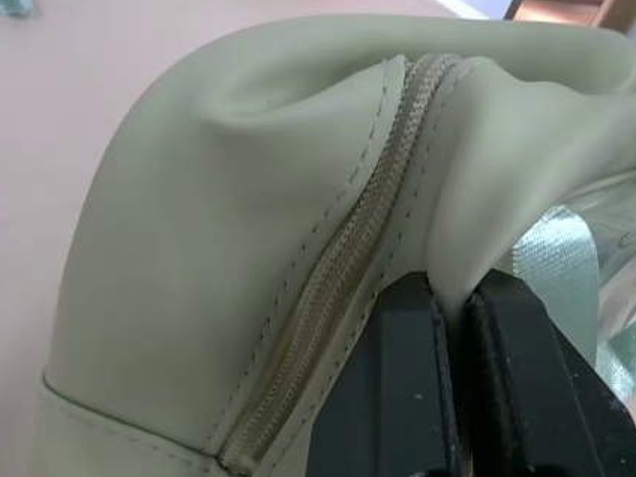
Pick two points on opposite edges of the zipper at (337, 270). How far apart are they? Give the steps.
Real span ≈ 8.5 cm
Edges: (238, 473), (443, 54)
Apparent span = √((443 − 238)² + (473 − 54)²) = 466 px
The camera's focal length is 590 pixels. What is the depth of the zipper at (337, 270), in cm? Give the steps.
Depth = focal length × real span / apparent span = 590 × 8.5 / 466 = 10.8 cm
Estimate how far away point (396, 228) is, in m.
0.100
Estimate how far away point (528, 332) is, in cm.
7.2
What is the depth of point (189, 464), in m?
0.112
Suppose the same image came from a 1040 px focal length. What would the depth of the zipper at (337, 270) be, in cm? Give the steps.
Depth = focal length × real span / apparent span = 1040 × 8.5 / 466 = 19.0 cm
